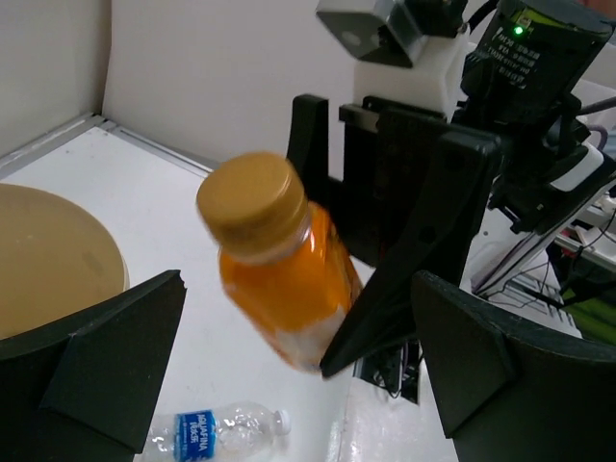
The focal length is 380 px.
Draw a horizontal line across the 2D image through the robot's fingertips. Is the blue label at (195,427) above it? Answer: no
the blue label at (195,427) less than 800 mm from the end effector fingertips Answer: yes
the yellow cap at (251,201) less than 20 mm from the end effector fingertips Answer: no
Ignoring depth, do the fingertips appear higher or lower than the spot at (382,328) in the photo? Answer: higher
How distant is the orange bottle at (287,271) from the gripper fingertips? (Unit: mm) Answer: roughly 5 mm
